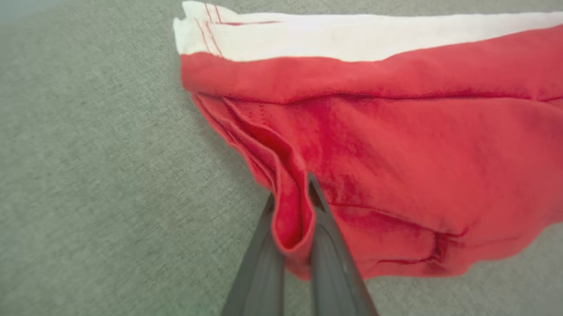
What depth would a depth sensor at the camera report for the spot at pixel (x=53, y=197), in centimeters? 9.1
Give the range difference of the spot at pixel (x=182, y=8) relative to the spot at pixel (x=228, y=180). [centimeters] 4.6
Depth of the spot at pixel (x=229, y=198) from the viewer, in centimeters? 10.4
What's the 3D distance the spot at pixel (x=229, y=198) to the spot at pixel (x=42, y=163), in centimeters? 8.2
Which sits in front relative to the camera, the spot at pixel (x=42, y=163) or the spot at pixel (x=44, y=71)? spot at pixel (x=42, y=163)
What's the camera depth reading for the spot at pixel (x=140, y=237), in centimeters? 9.1
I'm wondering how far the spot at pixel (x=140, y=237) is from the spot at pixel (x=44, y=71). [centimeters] 10.5
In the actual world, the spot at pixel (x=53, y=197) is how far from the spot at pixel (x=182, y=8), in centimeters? 13.4
